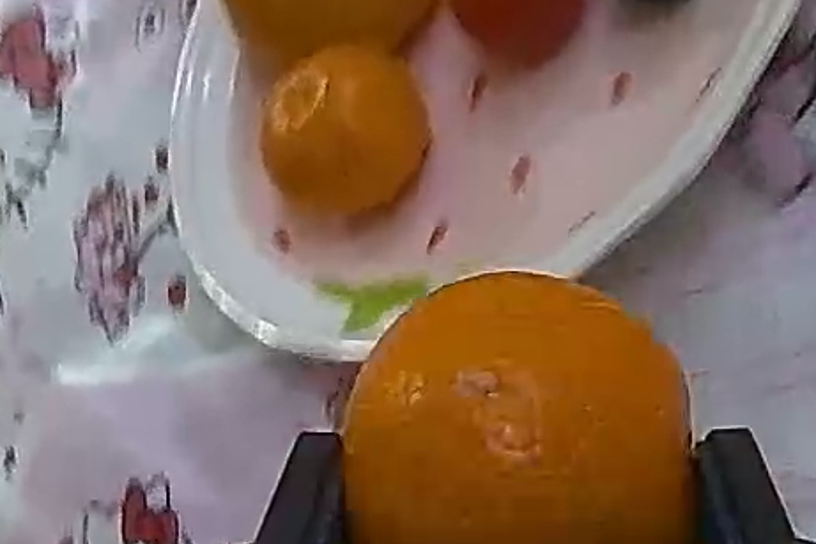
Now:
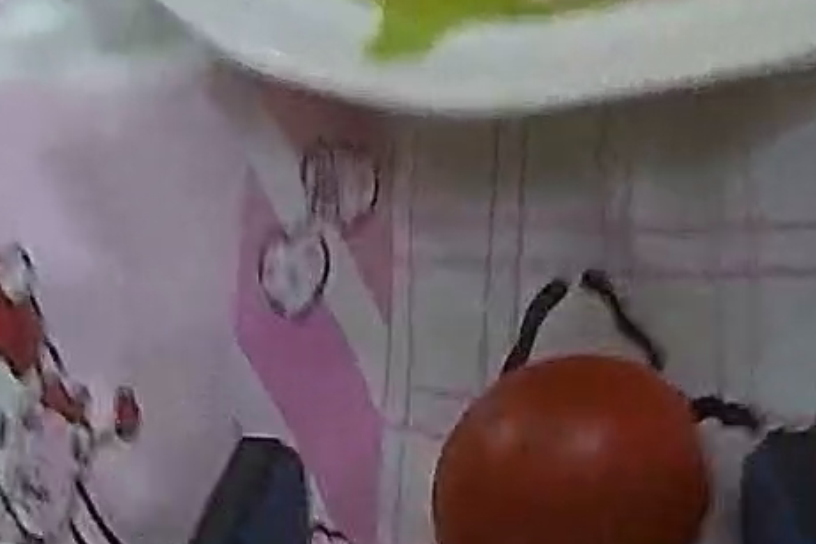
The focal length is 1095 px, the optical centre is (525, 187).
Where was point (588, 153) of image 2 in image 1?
hidden
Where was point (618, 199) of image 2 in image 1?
hidden
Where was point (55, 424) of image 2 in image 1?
out of view
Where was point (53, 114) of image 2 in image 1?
[175, 390]
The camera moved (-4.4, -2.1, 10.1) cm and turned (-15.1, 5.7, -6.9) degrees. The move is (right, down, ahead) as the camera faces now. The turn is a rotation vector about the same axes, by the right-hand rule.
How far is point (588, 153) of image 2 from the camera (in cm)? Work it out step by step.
In image 1: hidden, so can't triangulate
Depth by eye ≈ 14.2 cm
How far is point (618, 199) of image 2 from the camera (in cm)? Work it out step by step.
In image 1: hidden, so can't triangulate
Depth by eye ≈ 13.9 cm
